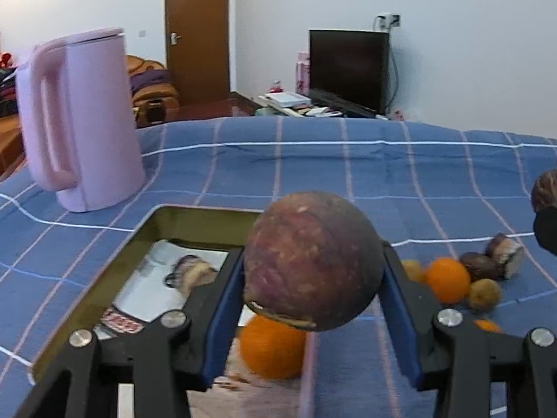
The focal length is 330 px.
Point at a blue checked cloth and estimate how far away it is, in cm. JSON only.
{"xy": [460, 176], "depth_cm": 41.4}
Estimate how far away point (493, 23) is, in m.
1.10
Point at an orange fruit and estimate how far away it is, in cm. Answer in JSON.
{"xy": [448, 279], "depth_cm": 22.0}
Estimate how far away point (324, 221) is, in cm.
9.6
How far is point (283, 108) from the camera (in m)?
2.14
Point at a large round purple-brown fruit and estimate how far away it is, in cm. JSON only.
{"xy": [313, 255], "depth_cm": 9.1}
